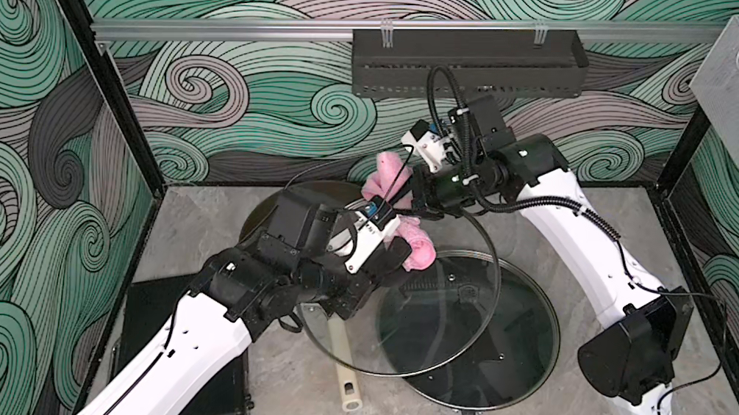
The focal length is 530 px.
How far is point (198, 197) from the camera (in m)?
1.215
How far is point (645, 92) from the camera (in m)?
1.100
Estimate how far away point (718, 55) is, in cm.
95.2
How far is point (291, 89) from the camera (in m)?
1.091
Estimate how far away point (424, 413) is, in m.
0.899
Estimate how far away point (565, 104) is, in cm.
111.6
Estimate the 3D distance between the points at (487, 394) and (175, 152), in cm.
85.1
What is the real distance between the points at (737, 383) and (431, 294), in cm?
56.1
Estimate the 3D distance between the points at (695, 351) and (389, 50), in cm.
77.4
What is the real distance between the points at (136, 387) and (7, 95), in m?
0.603
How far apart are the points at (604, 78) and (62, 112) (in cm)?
101.3
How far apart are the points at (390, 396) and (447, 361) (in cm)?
24.8
